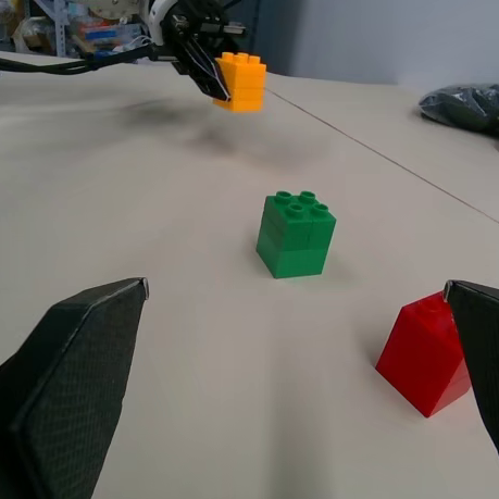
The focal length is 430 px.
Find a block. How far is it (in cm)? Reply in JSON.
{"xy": [422, 359], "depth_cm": 17.0}
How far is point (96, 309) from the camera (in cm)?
7.4
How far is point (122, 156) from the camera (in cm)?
33.8
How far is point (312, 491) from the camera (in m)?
0.14
